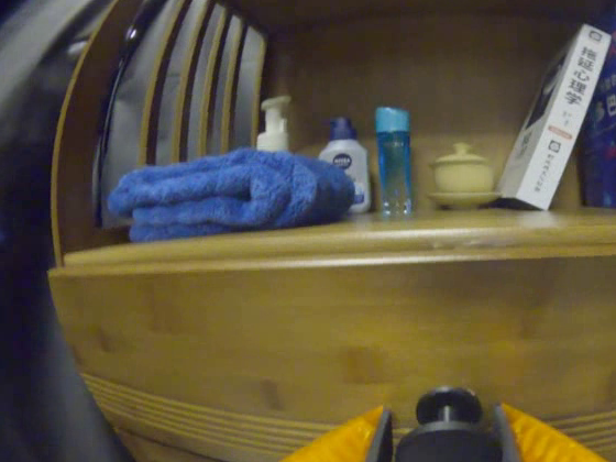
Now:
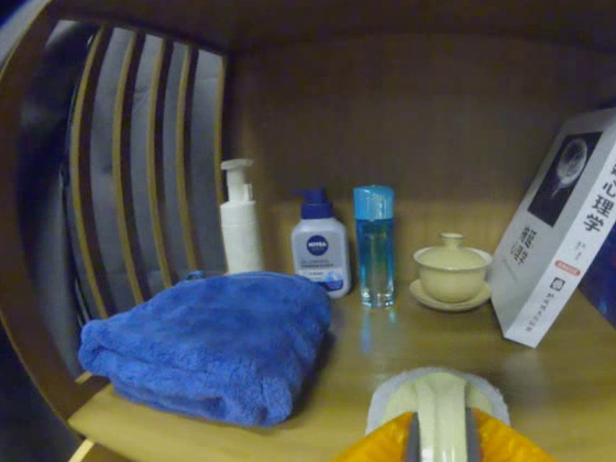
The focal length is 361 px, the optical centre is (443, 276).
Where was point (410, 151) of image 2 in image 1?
[421, 98]
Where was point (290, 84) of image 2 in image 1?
[320, 54]
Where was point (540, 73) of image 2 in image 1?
[521, 38]
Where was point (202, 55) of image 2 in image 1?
[250, 31]
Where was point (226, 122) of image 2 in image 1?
[264, 89]
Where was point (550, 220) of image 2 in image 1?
[541, 115]
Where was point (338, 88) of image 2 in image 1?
[360, 56]
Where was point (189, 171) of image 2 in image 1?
[233, 109]
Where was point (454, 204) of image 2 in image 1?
[462, 138]
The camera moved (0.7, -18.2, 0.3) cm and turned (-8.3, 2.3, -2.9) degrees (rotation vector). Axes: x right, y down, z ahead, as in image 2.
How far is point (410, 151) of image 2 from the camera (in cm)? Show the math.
Same point in image 1: (421, 98)
Lens distortion: too large to triangulate
Depth ~ 40.2 cm
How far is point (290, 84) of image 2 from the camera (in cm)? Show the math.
Same point in image 1: (320, 54)
Lens distortion: too large to triangulate
Depth ~ 35.7 cm
